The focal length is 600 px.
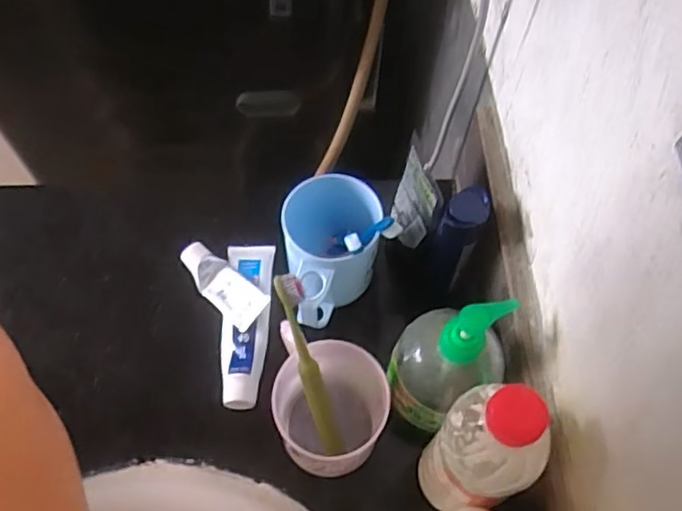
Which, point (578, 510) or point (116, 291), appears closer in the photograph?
point (578, 510)

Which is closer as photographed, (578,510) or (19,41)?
(578,510)

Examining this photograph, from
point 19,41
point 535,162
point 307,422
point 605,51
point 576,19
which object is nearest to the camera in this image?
point 605,51

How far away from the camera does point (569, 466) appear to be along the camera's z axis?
388 millimetres

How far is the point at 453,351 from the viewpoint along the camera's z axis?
43.8 centimetres

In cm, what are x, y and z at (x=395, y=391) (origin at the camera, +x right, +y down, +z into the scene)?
(4.5, 11.2, 49.7)

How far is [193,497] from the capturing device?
479 mm

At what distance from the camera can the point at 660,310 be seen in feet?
0.921

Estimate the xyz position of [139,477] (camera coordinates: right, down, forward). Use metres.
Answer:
(-0.166, 0.182, 0.494)

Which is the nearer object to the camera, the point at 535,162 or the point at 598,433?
the point at 598,433

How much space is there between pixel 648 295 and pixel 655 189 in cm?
5.0

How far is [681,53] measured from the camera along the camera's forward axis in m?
0.257

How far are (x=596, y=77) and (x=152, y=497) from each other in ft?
1.445

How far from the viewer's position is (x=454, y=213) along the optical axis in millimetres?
466

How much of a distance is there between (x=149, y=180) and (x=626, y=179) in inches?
32.60

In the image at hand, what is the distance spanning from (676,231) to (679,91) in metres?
0.060

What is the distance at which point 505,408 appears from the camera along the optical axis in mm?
335

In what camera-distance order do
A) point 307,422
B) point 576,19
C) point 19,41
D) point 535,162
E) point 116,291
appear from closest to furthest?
1. point 576,19
2. point 535,162
3. point 307,422
4. point 116,291
5. point 19,41

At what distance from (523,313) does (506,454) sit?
0.139 metres

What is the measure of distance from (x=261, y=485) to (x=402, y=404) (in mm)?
132

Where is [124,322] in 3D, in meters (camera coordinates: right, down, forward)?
(-0.202, 0.062, 0.559)

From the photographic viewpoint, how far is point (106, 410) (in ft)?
1.746

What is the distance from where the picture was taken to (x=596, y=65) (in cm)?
34.4
